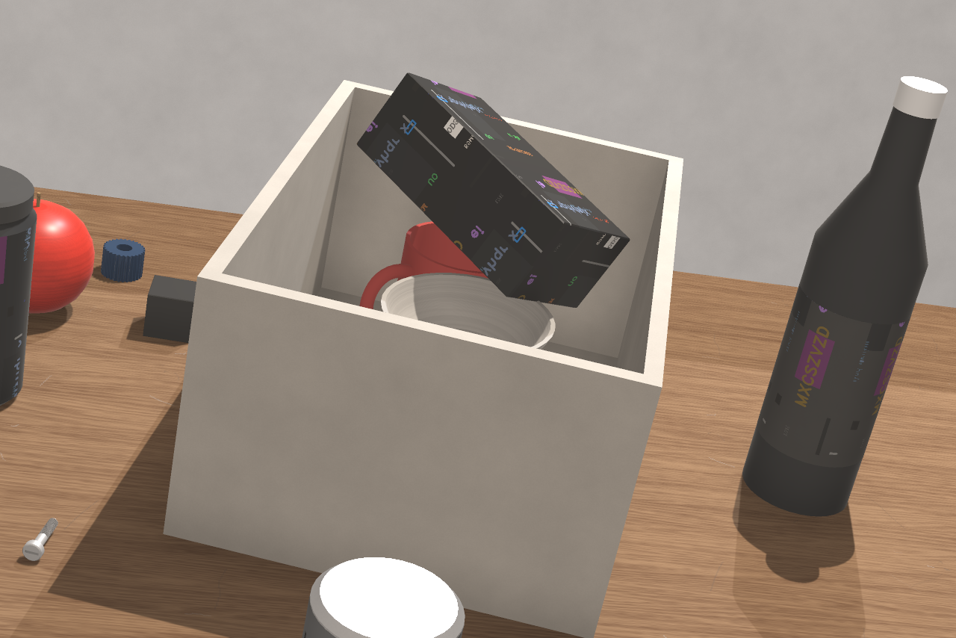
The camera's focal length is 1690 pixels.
What is the true 3D distance from the box seen at (492,193) to the gear seen at (122,260) in mm? Number only.
325
How far does the camera sit from the cube seen at (169,308) in mm? Number only.
1200
Estimate how far from the lens the bottle seen at (848,323) is. Use mm. Number only.
1100
